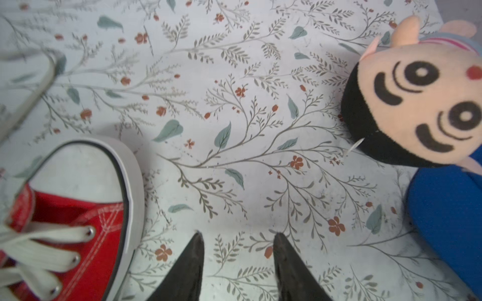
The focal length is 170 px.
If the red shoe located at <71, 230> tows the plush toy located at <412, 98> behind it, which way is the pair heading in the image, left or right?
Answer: left
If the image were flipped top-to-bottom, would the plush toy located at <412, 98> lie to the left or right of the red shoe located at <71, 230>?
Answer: right
